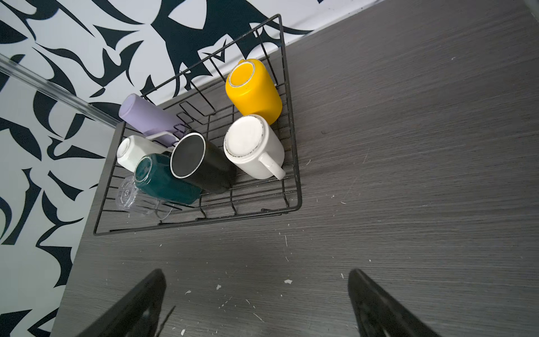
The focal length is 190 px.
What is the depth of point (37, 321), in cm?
54.8
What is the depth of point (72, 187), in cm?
65.9
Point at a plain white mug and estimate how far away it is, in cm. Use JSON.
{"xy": [253, 148], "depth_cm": 27.8}
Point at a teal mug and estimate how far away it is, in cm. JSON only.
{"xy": [156, 180], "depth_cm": 32.8}
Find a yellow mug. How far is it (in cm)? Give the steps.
Location: (251, 91)
Edges: (234, 104), (273, 83)
Size in the image = sqrt((273 - 234)^2 + (104 - 83)^2) = 44 px
Actual size ≈ 7.8 cm
Distance from the camera = focal length * actual size / size in the image = 190 * 7.8 / 44 = 33.7 cm
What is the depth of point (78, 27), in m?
0.491
